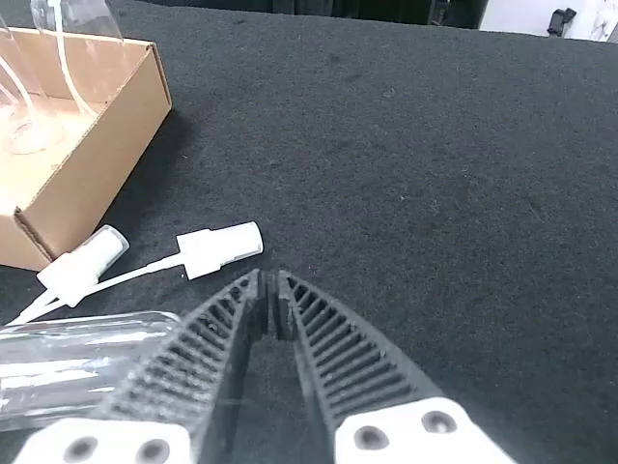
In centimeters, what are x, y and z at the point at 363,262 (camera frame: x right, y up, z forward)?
(2.5, -1.6, 23.1)

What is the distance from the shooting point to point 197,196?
26.1 centimetres

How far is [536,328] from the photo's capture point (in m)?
0.21

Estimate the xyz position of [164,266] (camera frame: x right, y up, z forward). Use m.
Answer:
(-0.078, -0.017, 0.223)

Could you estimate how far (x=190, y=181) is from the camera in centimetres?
26.9

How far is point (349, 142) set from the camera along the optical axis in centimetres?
28.8

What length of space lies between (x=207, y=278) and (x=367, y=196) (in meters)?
0.10

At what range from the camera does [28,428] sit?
182 mm

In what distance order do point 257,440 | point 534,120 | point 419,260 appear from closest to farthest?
point 257,440 → point 419,260 → point 534,120

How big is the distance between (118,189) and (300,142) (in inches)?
4.59

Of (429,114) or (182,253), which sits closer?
(182,253)

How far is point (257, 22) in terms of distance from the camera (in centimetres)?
38.6

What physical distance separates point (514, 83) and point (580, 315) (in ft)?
0.62

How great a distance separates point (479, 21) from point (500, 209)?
1.21m

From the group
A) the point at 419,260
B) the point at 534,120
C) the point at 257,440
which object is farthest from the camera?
the point at 534,120

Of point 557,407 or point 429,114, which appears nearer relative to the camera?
point 557,407

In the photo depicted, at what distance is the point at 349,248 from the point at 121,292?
0.392 feet

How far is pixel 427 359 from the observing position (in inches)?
7.83

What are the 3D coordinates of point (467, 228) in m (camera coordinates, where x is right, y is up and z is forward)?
(0.085, 0.002, 0.244)

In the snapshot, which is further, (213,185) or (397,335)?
(213,185)

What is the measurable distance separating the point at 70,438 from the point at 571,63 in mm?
394

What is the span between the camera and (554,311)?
213mm

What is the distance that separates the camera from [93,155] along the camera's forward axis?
0.23 meters
